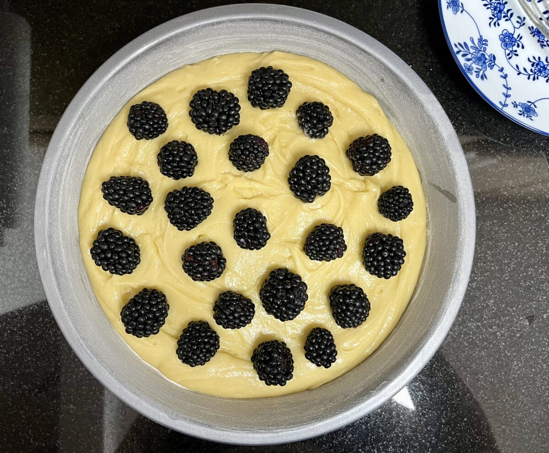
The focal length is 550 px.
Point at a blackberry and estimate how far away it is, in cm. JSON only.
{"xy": [128, 194], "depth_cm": 28.3}
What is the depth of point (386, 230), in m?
0.310
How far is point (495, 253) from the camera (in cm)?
33.7
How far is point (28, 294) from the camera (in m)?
0.335
